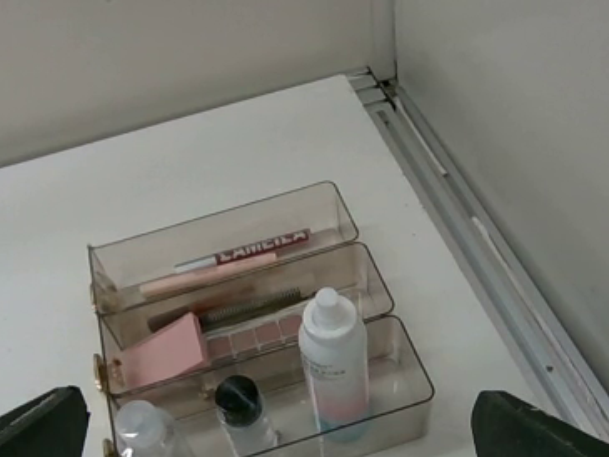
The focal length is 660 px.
Operator: Would you mind estimating how wide the taller white-capped bottle is, in m? No need to be exact. Just the number.
Robot: 0.04
Operator: checking depth order, the taller white-capped bottle or the brownish palette nearer the camera?
Robot: taller white-capped bottle
Operator: What is the true length of the pink square, not its size in pixels, in m? No need to be exact. Just the number.
Robot: 0.07
Operator: Depth-wise, the pink square or the black-topped jar: which comes first?
Robot: black-topped jar
